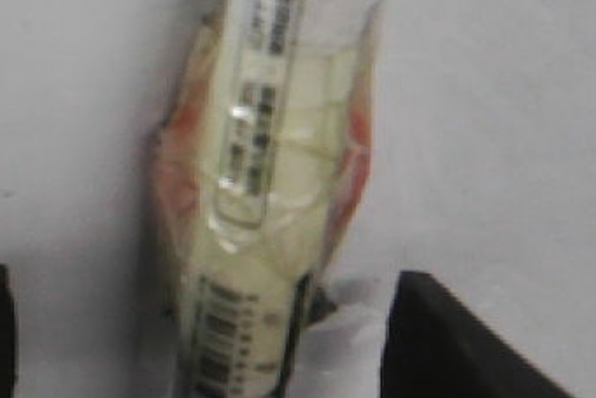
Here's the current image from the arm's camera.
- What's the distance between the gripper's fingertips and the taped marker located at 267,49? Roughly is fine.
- approx. 2 inches
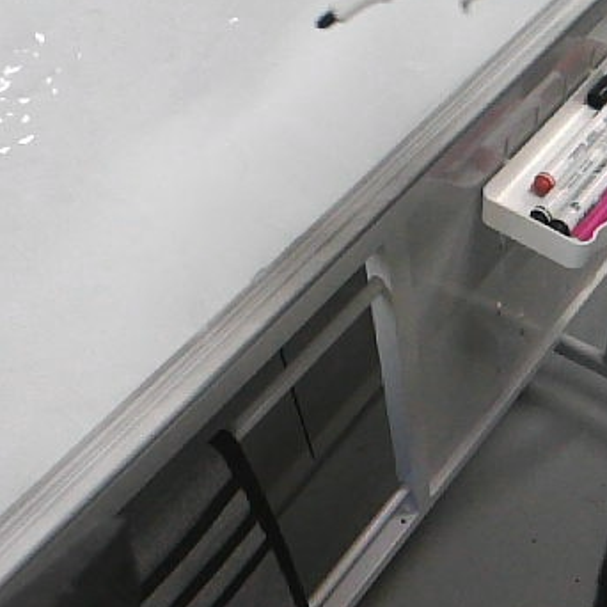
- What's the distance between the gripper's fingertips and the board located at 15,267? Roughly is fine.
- approx. 10 inches
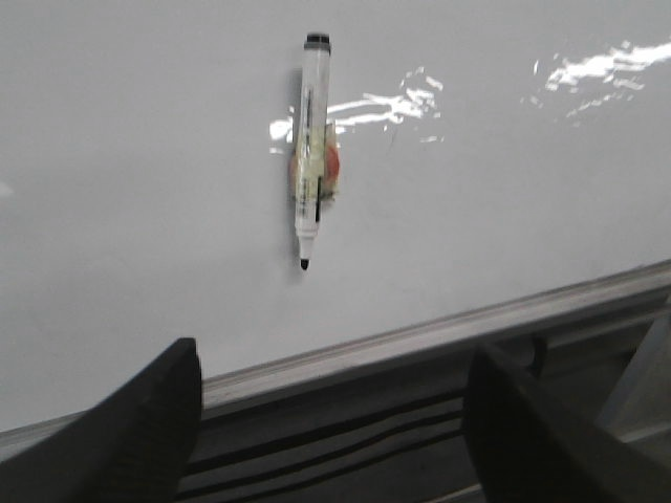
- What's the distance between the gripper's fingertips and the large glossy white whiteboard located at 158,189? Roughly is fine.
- approx. 9 inches
